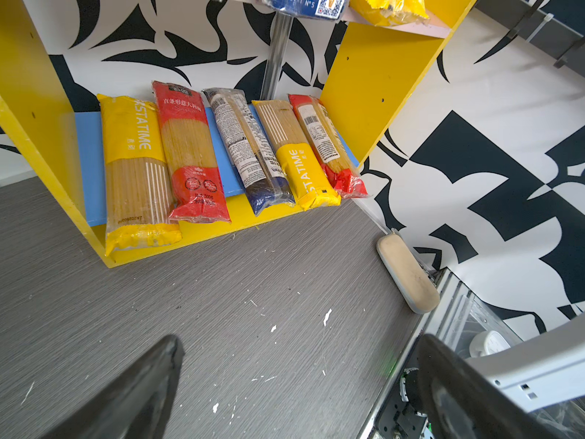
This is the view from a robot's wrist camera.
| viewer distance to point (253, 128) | 17.8 in |
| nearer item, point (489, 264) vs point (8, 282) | point (8, 282) |
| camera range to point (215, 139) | 17.8 in |
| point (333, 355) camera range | 18.4 in |
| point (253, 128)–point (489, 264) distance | 24.0 in |
